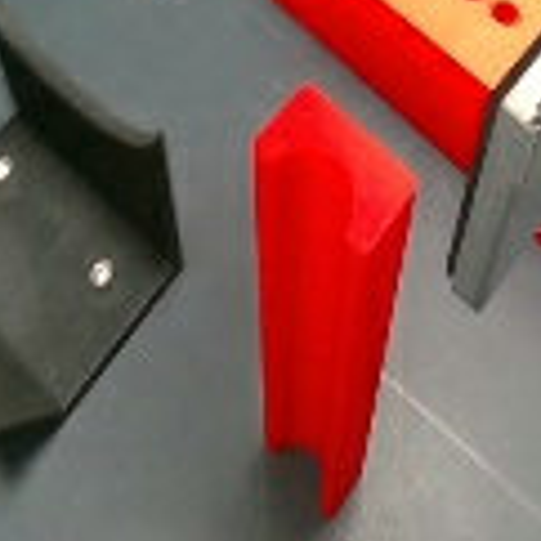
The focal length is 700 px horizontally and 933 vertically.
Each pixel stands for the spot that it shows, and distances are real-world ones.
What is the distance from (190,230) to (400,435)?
127 mm

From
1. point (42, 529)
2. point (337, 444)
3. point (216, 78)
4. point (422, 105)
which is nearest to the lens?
point (337, 444)

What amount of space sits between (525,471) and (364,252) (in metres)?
0.172

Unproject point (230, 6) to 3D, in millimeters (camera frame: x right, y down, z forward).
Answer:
(-24, -120, 417)

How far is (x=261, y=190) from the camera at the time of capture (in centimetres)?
18.7

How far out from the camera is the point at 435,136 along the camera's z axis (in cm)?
36.6

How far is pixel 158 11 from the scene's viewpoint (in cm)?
41.7

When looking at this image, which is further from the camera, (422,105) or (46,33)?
(46,33)

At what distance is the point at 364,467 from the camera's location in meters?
0.301

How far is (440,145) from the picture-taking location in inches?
14.44

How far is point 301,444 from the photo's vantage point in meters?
0.304

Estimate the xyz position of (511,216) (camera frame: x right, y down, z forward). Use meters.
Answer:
(0.040, -0.007, 0.114)

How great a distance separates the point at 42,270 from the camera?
1.099ft

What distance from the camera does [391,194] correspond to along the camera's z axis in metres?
0.172

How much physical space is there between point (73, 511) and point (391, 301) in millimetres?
165

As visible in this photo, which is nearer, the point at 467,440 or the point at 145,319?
the point at 467,440

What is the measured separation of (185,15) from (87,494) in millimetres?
221

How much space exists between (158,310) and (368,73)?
0.503 ft

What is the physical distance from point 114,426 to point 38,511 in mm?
40

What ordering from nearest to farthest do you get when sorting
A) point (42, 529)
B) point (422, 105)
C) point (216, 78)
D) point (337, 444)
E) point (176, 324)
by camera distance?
point (337, 444), point (42, 529), point (176, 324), point (422, 105), point (216, 78)

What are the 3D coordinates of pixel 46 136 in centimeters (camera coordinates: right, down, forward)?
(-11.5, -5.2, 35.8)

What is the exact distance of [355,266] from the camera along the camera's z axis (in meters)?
0.170

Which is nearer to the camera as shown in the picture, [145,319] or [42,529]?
[42,529]
